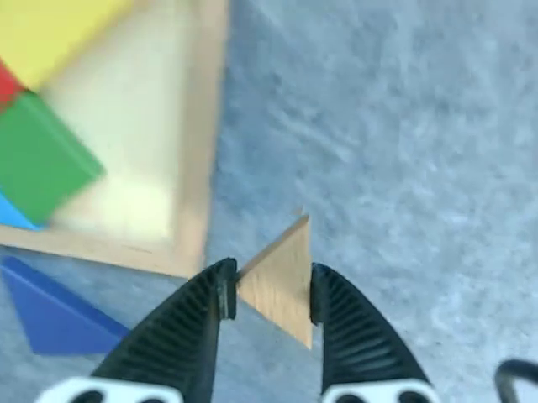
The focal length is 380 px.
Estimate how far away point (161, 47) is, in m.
0.125
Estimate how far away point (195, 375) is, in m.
0.081
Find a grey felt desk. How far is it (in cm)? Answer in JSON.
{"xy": [403, 126], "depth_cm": 13.4}
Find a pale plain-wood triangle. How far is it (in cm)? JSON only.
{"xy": [286, 313], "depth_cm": 11.6}
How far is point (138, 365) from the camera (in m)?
0.081
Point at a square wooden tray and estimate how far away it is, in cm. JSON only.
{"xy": [203, 168], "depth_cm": 13.4}
